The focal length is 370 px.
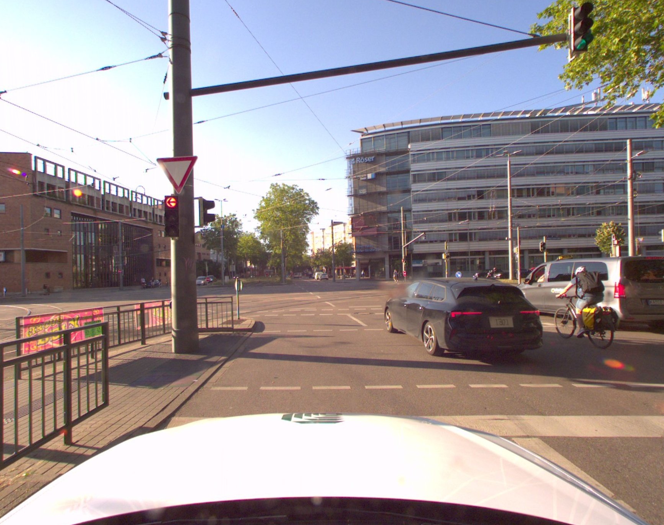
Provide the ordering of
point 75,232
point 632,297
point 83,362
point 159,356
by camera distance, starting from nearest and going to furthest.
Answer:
point 83,362, point 159,356, point 632,297, point 75,232

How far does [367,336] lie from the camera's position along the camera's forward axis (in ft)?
29.8

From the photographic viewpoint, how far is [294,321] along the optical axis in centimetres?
1186

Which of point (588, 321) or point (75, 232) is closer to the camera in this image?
point (588, 321)

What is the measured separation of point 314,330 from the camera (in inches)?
396

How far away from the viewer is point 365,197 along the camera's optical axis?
6498 cm

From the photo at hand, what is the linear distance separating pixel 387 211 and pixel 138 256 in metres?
49.1

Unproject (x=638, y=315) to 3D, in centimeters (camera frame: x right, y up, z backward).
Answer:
(699, -122, -900)

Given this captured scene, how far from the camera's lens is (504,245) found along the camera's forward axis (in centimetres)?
5995

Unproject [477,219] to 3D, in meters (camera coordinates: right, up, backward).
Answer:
(22.70, 6.66, -60.48)

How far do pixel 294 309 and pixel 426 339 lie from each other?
958 cm

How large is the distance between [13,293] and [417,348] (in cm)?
6321

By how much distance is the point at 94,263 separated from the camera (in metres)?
61.4

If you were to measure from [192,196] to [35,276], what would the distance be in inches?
2344

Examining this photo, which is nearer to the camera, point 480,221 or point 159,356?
point 159,356

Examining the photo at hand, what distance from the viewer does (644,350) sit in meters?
7.48

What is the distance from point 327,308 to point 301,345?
837 cm

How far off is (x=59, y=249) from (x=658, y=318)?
68.7 meters

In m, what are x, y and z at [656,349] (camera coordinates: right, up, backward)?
(6.17, -1.66, -7.51)

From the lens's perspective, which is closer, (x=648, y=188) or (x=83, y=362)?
(x=83, y=362)

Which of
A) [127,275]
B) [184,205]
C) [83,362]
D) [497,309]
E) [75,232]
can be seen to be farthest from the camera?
[127,275]

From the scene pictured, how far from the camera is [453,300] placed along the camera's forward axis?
21.2 feet

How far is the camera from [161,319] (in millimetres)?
8998
